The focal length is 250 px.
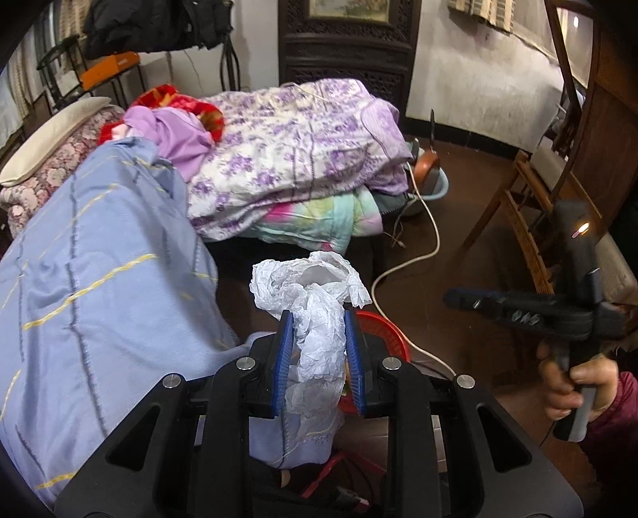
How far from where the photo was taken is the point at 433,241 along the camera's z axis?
838 mm

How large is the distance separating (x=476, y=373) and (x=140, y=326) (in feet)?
2.58

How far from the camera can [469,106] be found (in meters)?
1.09

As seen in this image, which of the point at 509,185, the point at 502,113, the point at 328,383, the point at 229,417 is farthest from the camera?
the point at 502,113

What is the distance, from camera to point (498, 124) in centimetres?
112.5

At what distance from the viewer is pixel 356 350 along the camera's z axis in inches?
3.45

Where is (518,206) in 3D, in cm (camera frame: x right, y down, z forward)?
(57.9, -14.2, 53.4)

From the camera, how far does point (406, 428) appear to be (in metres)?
0.05

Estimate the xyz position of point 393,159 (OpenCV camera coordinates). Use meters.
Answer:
(0.139, -0.179, 0.423)

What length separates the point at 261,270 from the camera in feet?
0.45

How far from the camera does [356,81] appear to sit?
69.3 cm

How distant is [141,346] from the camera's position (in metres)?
0.13

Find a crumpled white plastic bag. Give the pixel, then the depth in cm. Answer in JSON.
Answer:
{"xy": [315, 303], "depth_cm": 11.5}

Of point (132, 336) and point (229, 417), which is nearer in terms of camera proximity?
point (229, 417)

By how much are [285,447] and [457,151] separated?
5.421 ft

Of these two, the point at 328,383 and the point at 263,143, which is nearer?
the point at 328,383

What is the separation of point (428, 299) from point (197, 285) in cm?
64.5

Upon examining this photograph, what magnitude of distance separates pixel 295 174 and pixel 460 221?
31.29 inches
